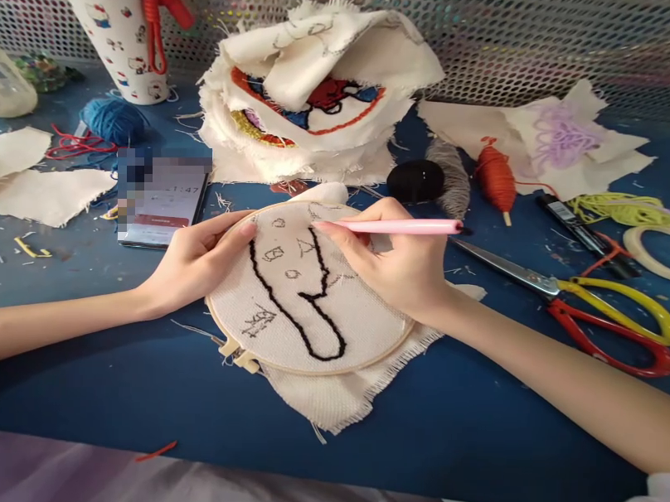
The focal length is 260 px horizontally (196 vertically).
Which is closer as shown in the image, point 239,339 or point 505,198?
point 239,339

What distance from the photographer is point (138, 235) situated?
22.3 cm

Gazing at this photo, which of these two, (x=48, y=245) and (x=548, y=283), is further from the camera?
(x=548, y=283)

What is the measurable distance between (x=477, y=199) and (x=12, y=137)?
1.961ft

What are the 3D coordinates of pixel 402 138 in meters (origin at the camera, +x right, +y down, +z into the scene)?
(0.088, -0.214, 0.424)

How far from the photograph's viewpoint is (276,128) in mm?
255

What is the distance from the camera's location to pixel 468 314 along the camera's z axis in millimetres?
250

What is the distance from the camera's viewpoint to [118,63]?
0.795ft

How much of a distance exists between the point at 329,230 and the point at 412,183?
0.476 feet

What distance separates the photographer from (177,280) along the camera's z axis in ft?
0.565

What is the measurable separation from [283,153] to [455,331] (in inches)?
10.40

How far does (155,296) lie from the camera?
16.8cm

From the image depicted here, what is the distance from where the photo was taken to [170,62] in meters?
0.338

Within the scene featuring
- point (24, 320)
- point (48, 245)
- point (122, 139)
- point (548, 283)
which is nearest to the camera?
point (24, 320)

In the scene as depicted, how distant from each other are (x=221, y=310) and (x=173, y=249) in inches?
3.01

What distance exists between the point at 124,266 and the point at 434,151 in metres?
0.407

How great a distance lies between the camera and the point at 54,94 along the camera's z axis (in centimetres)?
26.9

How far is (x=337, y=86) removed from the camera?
0.307m

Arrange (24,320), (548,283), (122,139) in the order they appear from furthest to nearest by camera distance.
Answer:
(548,283)
(122,139)
(24,320)

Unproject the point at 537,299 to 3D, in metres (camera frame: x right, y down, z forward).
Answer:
(0.192, 0.065, 0.353)

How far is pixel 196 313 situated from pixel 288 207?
0.155 meters

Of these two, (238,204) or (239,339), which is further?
(238,204)

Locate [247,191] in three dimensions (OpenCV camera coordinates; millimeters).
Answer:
(-102, -94, 296)
